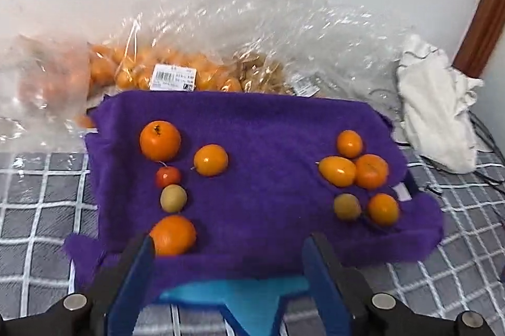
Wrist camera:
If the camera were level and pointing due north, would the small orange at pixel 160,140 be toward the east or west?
west
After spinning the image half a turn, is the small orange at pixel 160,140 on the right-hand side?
yes
